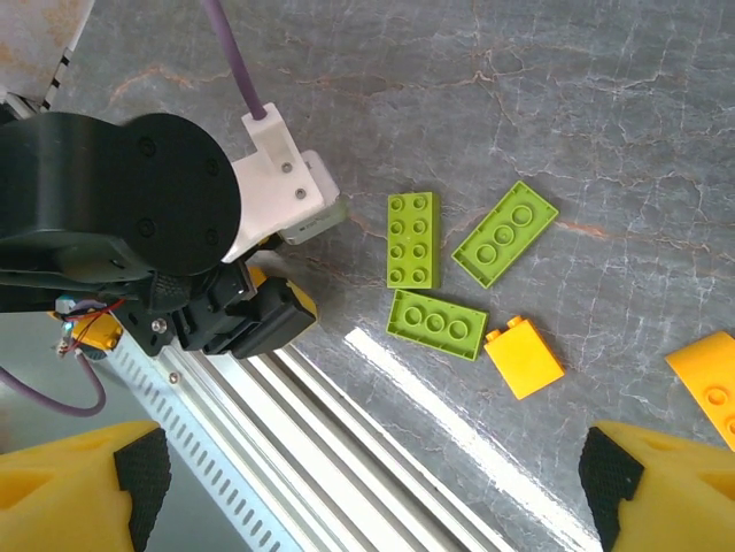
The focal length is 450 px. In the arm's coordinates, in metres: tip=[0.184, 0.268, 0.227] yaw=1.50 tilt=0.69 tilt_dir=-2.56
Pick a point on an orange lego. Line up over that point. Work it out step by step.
Orange lego: at (530, 367)
Spot straight below the gripper: (519, 352)
Offset right in the image ≈ 0.006 m
Offset up in the image ≈ -0.009 m
Image right, in the arm's axes = (cos(yaw), sin(yaw)) = (cos(1.50), sin(1.50)) = (0.071, 0.997)
Image up, in the arm's axes = (-sin(yaw), cos(yaw)) = (-0.997, 0.071)
Move = offset right · image right + offset up · image up = 0.006 · (0.071, 0.997) + (-0.009) · (-0.997, 0.071) = (0.009, 0.005) m
Target = tip + move = (0.184, 0.268) + (0.009, 0.005) = (0.193, 0.273) m
Distance to move = √(0.009² + 0.005²) = 0.010 m
Lined up to begin with (within 0.02 m)? 0.010 < 0.02, so yes
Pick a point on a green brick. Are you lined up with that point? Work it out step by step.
Green brick: at (521, 215)
Spot straight below the gripper: (519, 352)
Offset right in the image ≈ 0.002 m
Offset up in the image ≈ 0.084 m
Image right, in the arm's axes = (cos(yaw), sin(yaw)) = (cos(1.50), sin(1.50)) = (0.071, 0.997)
Image up, in the arm's axes = (-sin(yaw), cos(yaw)) = (-0.997, 0.071)
Move = offset right · image right + offset up · image up = 0.002 · (0.071, 0.997) + 0.084 · (-0.997, 0.071) = (-0.084, 0.008) m
Target = tip + move = (0.184, 0.268) + (-0.084, 0.008) = (0.100, 0.276) m
Distance to move = √((-0.084)² + 0.008²) = 0.084 m
Lined up (within 0.02 m)? 0.084 ≥ 0.02, so no
